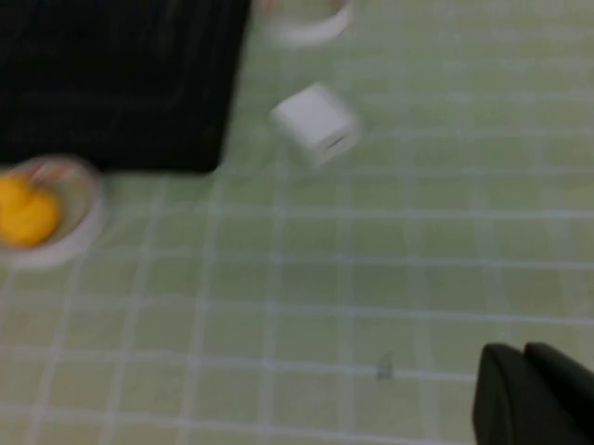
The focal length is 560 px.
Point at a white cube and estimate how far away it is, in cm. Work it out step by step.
Location: (316, 120)
Opposite edges: (295, 95), (344, 151)
Size in the image = sqrt((344 - 295)^2 + (151 - 95)^2) = 74 px
Physical size: about 6.0 cm
Distance = focal length * physical size / size in the image = 560 * 6.0 / 74 = 45.4 cm
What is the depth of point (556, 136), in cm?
42.8
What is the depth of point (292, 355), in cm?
35.3
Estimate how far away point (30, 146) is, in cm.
43.9
